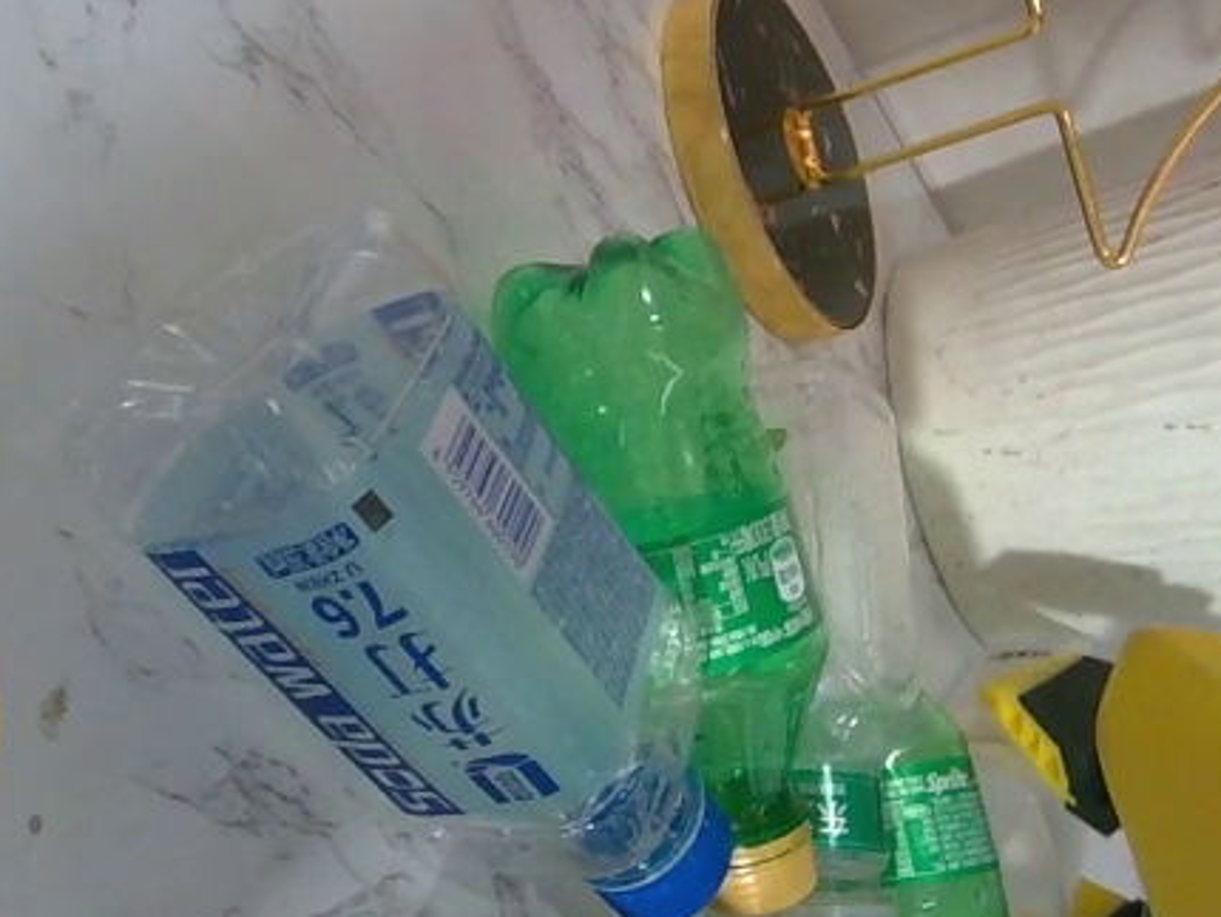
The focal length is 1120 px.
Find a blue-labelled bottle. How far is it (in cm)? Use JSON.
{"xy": [319, 449], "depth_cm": 15.8}
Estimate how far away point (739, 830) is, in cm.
25.5
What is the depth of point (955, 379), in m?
0.512
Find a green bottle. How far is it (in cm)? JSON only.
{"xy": [623, 350], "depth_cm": 25.2}
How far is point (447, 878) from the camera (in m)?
0.228
